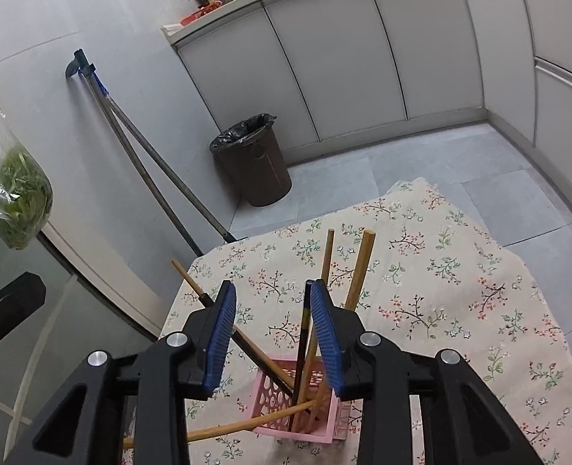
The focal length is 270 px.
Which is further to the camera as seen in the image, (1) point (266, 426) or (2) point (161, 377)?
(1) point (266, 426)

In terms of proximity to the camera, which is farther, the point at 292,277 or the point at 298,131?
the point at 298,131

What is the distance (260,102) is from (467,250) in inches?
38.32

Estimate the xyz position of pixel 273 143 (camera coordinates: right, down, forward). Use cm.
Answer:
(-4.5, -33.5, 98.0)

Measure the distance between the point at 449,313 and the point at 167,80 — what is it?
1.050m

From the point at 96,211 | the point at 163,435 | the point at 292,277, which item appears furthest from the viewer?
the point at 96,211

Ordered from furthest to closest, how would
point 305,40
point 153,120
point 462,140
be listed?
point 462,140, point 305,40, point 153,120

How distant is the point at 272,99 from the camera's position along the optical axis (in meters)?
1.015

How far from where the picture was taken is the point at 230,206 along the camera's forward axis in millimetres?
1109

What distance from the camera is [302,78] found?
0.939m

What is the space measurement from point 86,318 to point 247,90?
0.991 m

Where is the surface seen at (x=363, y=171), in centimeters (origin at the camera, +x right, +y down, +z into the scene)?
(30.8, -23.7, 101.5)

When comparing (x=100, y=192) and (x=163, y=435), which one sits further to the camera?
(x=100, y=192)

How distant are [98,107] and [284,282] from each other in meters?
0.626

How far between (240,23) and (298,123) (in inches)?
19.29

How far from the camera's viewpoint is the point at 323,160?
1.173 m

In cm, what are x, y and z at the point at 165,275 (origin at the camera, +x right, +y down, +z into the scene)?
(-32.9, 12.0, 68.0)

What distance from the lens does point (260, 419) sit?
0.190 meters

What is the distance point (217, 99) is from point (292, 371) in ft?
3.592

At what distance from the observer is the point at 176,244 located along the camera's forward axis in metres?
0.755

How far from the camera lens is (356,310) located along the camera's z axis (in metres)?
0.334

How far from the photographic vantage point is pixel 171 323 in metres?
0.439

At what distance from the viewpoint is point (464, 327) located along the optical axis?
0.851ft
